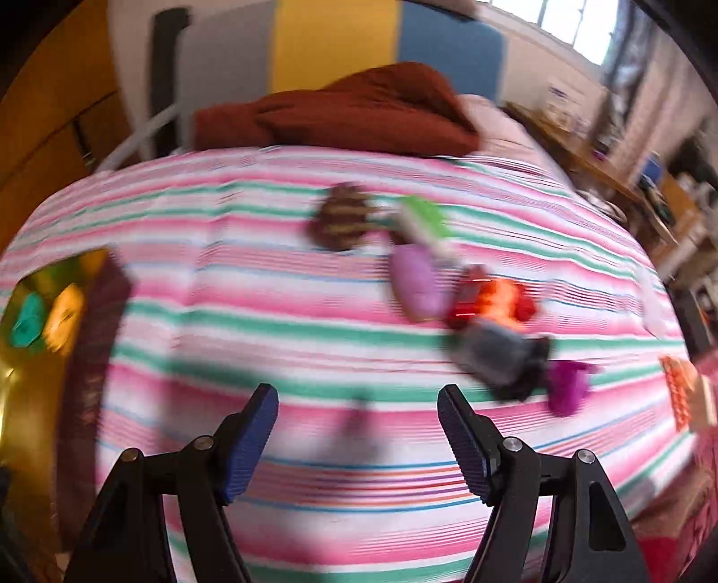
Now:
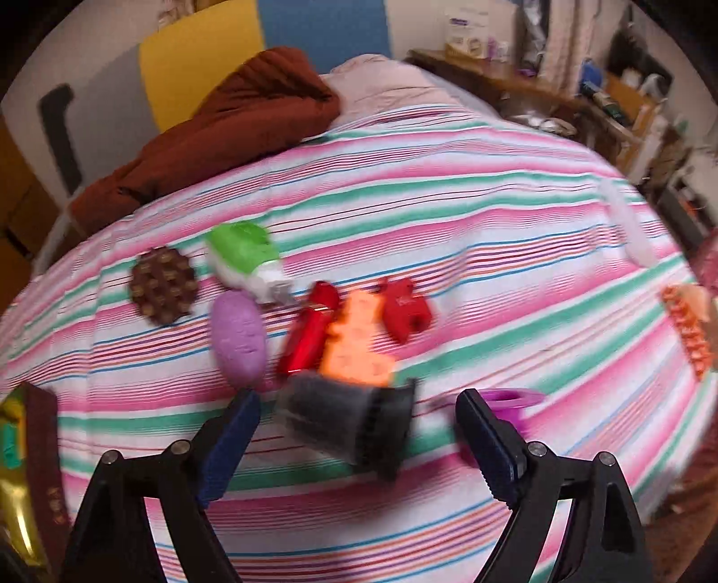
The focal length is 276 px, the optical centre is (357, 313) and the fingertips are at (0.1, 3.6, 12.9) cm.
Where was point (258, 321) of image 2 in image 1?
[432, 275]
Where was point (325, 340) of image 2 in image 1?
[481, 304]
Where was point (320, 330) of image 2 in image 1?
[477, 296]
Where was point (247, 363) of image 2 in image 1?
[433, 303]
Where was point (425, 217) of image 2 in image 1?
[529, 250]
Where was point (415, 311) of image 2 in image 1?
[529, 305]
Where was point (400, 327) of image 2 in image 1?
[521, 313]
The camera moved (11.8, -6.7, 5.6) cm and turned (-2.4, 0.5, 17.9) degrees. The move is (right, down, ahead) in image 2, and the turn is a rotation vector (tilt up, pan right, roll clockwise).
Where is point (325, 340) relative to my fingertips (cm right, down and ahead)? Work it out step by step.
In image 1: (481, 304)
Lens distortion: too large to triangulate
Depth by eye: about 16.6 cm
Right of the camera = (x - centre x) * depth / focal length = (325 - 357) * 16.6 / 276 = -1.9 cm
Down from the camera = (y - centre y) * depth / focal length = (340 - 313) * 16.6 / 276 = 1.6 cm
Offset = (right, down, depth) - fingertips = (-1.9, 1.6, 16.6) - (0.1, 3.6, 12.9) = (-2.0, -2.0, 3.7) cm
Between the fingers? no
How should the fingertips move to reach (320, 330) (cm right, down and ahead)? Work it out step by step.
In image 1: (477, 296)
Lens distortion: too large to triangulate
Depth by eye: about 16.6 cm
Right of the camera = (x - centre x) * depth / focal length = (320 - 357) * 16.6 / 276 = -2.2 cm
Down from the camera = (y - centre y) * depth / focal length = (330 - 313) * 16.6 / 276 = 1.0 cm
Offset = (right, down, depth) - fingertips = (-2.2, 1.0, 16.6) - (0.1, 3.6, 12.9) = (-2.3, -2.6, 3.7) cm
Between the fingers? no
